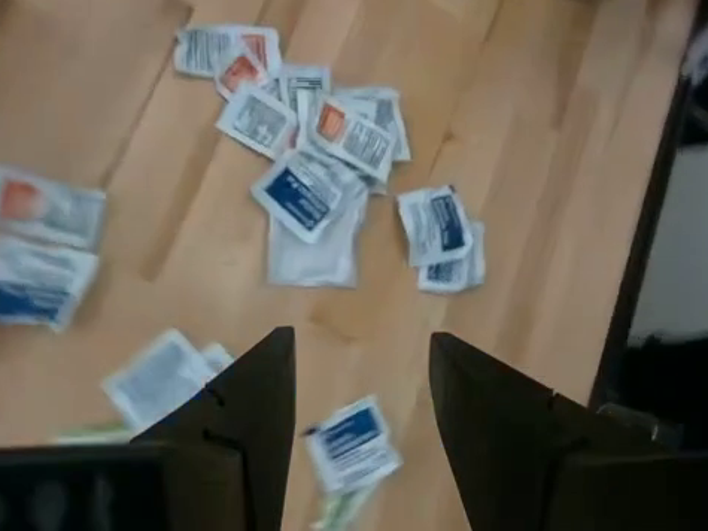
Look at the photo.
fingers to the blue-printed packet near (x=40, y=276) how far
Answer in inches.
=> I estimate 8.4 inches.
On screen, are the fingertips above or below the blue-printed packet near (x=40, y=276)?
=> In the picture, the fingertips are below the blue-printed packet near (x=40, y=276).
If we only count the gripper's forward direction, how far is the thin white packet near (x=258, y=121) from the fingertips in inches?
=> Approx. 7.9 inches.
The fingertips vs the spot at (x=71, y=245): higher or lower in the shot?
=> In the shot, the fingertips appear lower than the spot at (x=71, y=245).
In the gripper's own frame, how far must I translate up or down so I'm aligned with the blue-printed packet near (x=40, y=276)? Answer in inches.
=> It's 1.4 inches down.
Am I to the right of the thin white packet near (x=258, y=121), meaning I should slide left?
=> Yes.
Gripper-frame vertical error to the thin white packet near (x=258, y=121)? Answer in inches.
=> Shift 1.5 inches up.
